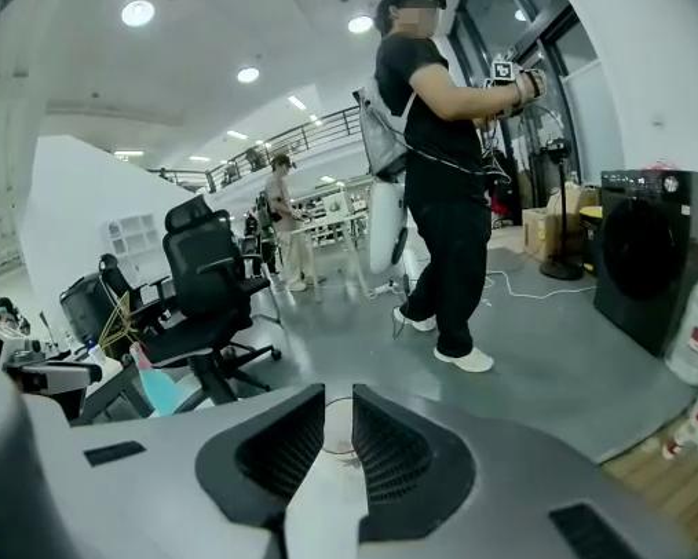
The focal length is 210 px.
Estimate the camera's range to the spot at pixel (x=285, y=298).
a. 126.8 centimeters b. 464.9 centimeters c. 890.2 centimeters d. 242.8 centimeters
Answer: d
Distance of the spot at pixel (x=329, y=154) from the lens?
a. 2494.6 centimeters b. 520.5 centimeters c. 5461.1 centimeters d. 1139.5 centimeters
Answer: b
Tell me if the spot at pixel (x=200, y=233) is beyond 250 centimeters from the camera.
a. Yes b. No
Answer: b
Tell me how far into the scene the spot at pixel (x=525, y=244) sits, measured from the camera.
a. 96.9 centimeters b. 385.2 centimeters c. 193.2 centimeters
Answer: c
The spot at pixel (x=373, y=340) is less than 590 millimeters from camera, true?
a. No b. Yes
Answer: a
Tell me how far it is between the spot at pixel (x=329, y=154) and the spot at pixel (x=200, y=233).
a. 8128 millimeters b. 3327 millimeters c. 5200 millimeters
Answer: c
